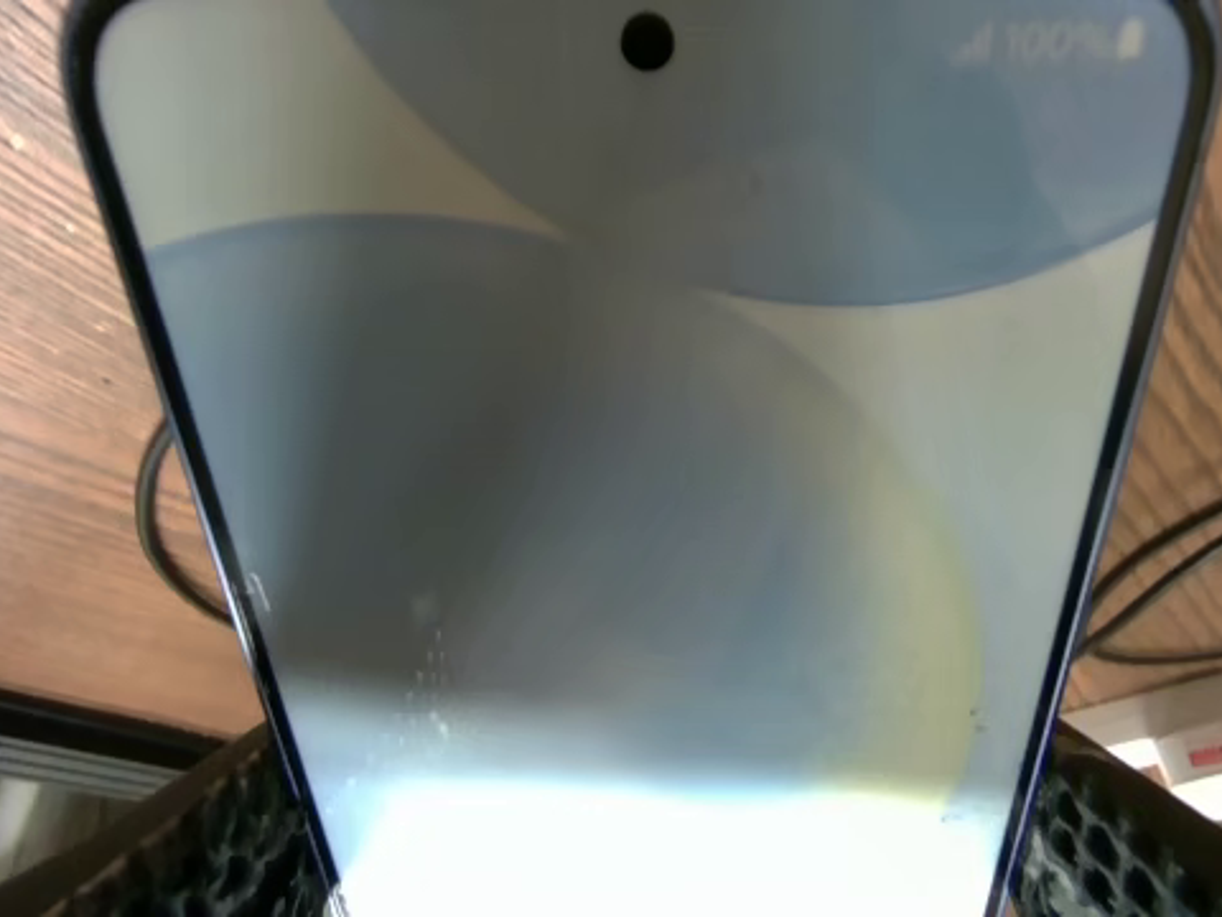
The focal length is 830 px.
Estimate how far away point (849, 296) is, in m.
0.059
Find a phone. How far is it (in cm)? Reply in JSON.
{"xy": [647, 294], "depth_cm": 5.9}
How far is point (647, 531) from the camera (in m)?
0.068
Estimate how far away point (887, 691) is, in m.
0.075
